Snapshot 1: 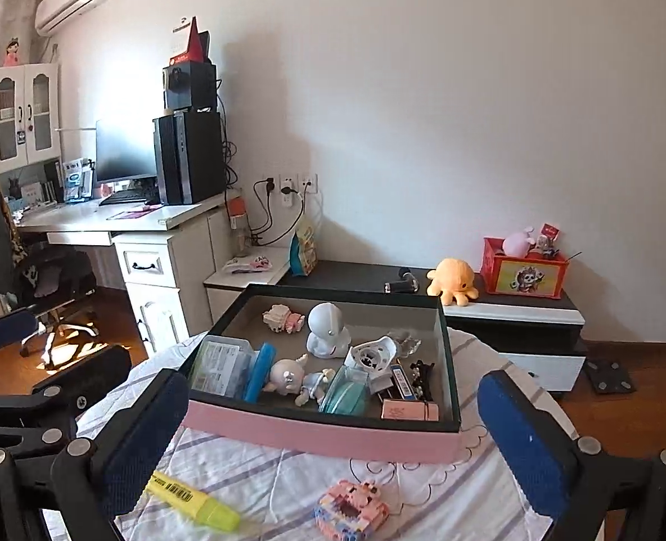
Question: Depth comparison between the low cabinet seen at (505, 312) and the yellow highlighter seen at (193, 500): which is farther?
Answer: The low cabinet

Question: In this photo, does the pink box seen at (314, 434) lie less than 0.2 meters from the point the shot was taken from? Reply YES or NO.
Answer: NO

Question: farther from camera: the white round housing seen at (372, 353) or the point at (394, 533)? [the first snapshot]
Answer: The white round housing seen at (372, 353)

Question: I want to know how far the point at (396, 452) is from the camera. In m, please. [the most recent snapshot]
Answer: 0.274 meters

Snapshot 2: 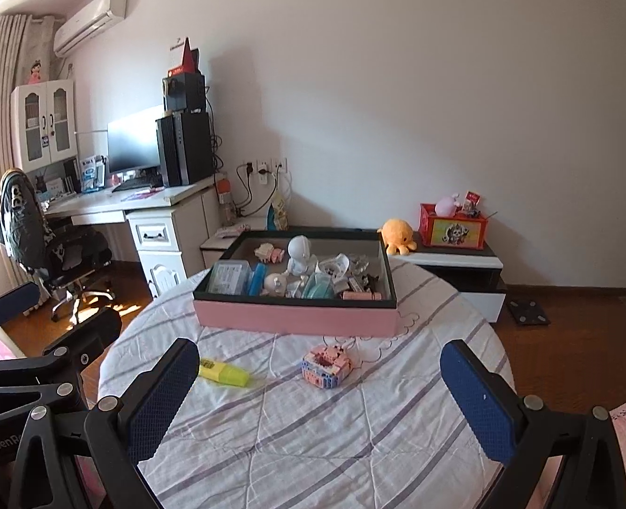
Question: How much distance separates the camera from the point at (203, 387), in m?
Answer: 0.291 meters

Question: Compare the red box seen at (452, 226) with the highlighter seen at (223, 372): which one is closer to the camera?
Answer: The highlighter

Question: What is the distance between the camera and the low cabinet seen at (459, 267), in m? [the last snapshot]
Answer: 1.182 meters

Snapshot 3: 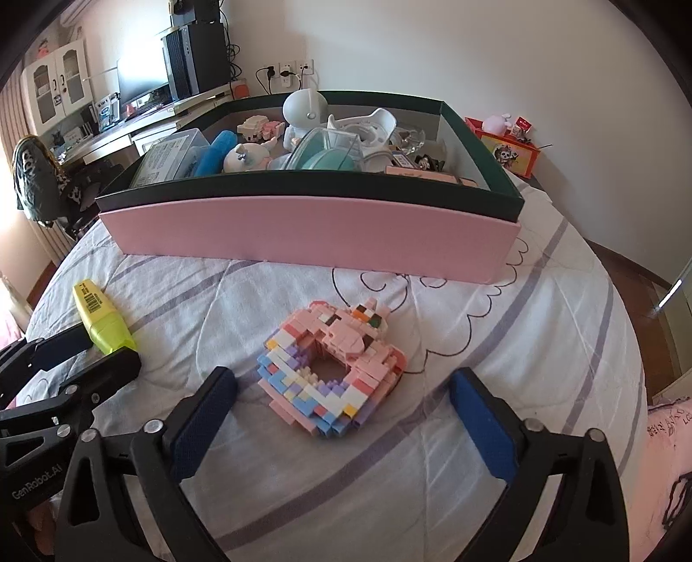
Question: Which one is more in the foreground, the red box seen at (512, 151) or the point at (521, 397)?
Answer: The point at (521, 397)

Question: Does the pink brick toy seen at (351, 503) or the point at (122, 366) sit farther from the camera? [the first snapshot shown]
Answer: The pink brick toy seen at (351, 503)

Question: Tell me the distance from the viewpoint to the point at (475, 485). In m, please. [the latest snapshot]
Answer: 0.076 meters

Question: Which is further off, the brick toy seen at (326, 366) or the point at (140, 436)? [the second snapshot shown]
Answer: The brick toy seen at (326, 366)

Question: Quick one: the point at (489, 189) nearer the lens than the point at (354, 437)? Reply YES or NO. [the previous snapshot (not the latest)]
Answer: NO

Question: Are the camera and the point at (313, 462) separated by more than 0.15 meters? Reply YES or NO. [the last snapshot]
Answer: NO

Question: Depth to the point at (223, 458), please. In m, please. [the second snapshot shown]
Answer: 0.210 meters

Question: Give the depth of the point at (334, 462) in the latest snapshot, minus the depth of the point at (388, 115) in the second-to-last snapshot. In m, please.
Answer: -1.224 meters

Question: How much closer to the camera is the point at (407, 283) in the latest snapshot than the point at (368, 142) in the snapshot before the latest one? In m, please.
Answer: 1.247 meters

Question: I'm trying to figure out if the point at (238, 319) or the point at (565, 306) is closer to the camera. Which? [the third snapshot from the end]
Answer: The point at (238, 319)

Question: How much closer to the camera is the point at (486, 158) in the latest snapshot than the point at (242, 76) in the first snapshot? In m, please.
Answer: 1.203 meters

